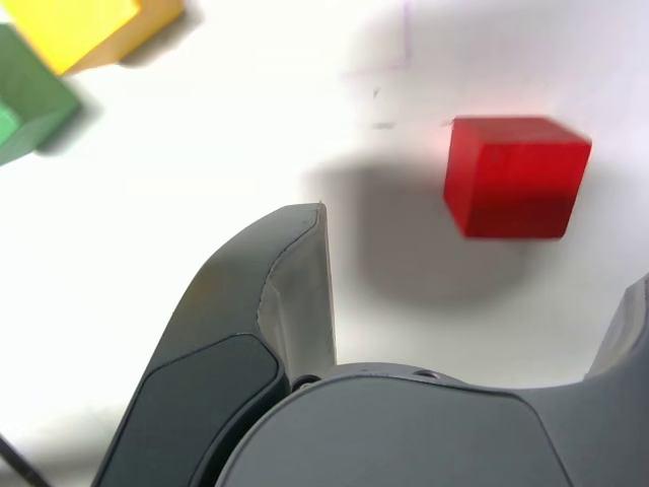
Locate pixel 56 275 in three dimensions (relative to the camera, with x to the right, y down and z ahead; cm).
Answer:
(-15.6, 1.9, 23.1)

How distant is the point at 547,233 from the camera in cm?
15.7

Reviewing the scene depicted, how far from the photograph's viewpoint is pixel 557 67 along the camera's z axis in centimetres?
16.2

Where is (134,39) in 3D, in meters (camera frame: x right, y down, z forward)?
(-0.071, -0.078, 0.150)

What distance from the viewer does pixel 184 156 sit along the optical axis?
0.190 m

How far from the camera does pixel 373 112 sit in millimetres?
175

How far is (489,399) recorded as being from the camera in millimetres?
56

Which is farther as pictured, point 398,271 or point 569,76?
point 398,271

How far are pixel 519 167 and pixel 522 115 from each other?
0.142ft

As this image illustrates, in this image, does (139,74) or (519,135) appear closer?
(519,135)

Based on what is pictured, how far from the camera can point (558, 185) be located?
14.6 cm

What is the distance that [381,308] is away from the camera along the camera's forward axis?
230mm

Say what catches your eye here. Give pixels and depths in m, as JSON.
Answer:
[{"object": "red cube", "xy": [514, 176], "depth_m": 0.145}]

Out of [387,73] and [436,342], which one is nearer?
[387,73]

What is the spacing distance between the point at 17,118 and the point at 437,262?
0.199 meters

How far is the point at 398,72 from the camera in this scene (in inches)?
6.56

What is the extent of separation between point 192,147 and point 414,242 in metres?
0.121

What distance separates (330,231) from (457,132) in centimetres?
7.8
